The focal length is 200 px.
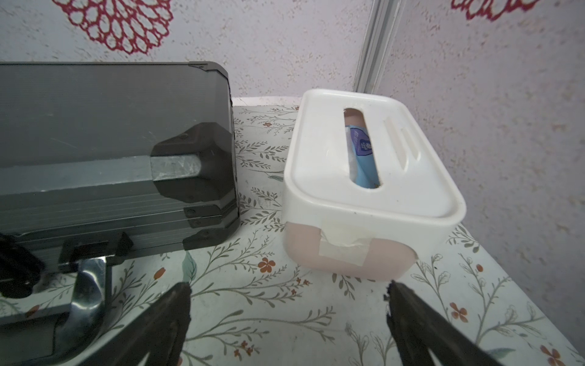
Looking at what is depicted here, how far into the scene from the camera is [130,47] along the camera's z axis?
366 mm

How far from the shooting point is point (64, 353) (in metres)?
0.127

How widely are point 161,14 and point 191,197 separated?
37.2 centimetres

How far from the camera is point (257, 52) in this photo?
41.2cm

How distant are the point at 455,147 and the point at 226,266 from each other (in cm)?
34.2

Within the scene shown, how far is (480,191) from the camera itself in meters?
0.270

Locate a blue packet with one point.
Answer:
(364,158)

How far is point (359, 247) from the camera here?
148mm

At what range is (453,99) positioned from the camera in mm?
298

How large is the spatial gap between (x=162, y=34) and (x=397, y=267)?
0.483 metres

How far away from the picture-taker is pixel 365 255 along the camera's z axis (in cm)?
15.4

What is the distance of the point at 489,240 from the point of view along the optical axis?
0.265 m

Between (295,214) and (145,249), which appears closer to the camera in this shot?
(295,214)

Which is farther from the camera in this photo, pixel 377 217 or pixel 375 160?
pixel 375 160

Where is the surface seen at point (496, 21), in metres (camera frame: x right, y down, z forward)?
(0.244, -0.173, 0.241)

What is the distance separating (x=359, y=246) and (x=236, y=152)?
22.4 cm

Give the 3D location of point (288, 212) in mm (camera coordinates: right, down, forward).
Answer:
(-1, 22, 148)

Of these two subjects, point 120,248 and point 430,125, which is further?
point 430,125
